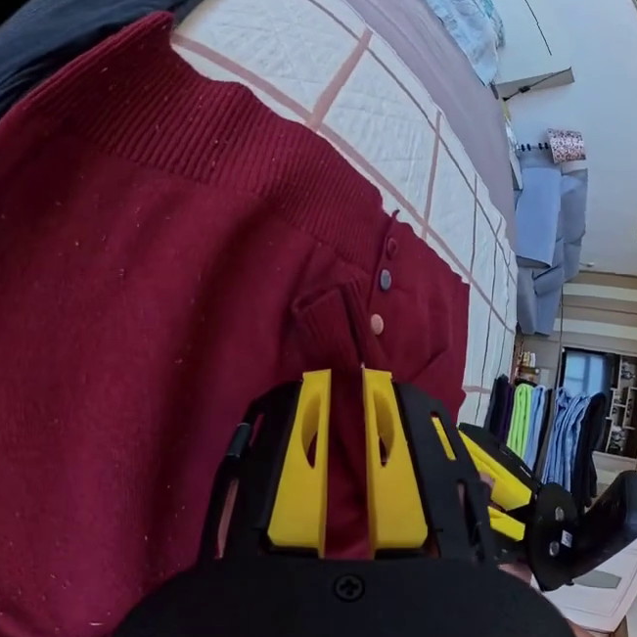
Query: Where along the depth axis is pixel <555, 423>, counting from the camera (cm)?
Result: 60.5 cm
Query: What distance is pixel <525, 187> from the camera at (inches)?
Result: 75.5 in
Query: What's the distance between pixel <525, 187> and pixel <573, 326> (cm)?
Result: 312.9 cm
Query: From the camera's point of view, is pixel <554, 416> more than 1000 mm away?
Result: No
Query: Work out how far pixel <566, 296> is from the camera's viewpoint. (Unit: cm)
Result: 354.5 cm
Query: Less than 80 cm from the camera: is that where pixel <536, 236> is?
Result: No
